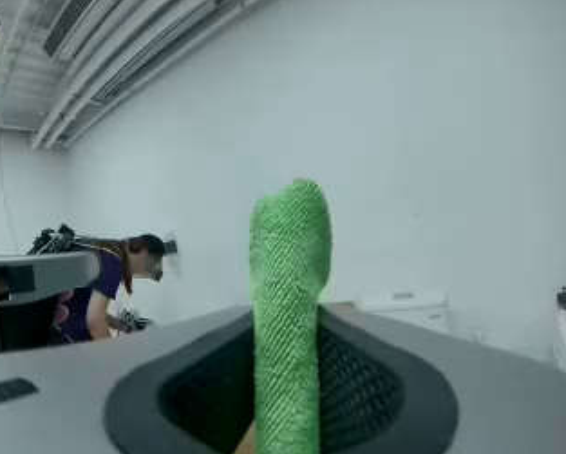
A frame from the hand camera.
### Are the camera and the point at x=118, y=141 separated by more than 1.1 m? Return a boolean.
true

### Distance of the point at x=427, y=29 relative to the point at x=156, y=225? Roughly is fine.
2.3 m

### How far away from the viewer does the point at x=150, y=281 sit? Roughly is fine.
2.3 m

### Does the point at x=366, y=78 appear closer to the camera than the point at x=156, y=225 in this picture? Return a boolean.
true

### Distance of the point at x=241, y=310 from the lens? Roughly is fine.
0.1 m

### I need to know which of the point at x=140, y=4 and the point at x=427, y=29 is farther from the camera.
the point at x=140, y=4

